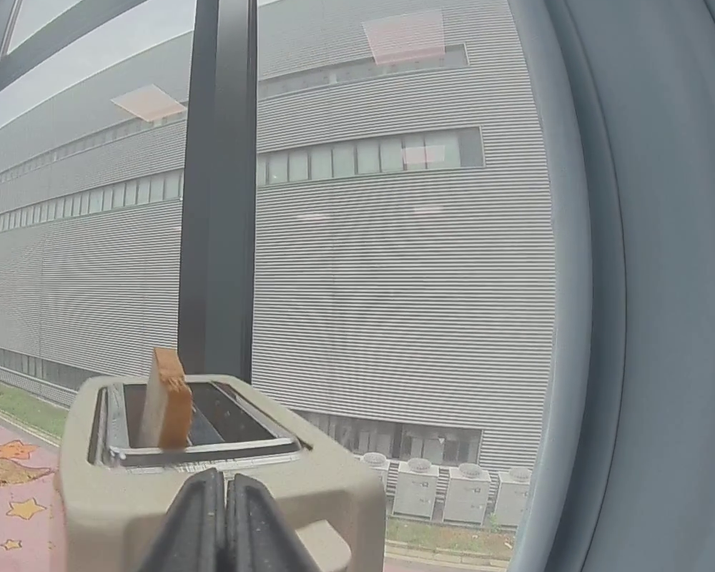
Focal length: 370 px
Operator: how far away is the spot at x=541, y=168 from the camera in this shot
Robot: 57.1 cm
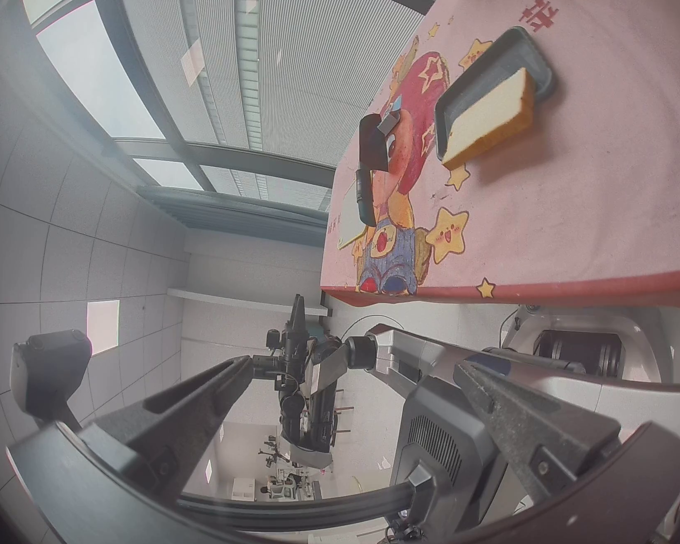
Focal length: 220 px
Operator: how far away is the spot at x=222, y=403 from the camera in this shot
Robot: 7.2 cm
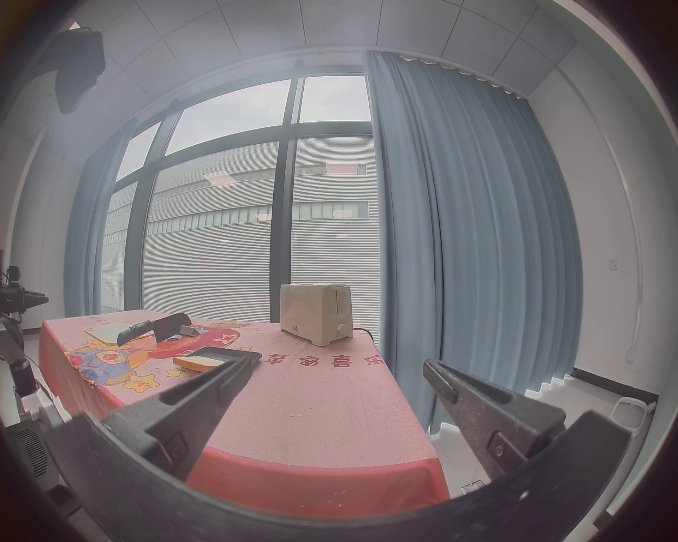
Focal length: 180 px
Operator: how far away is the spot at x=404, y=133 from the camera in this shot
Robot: 79.2 cm
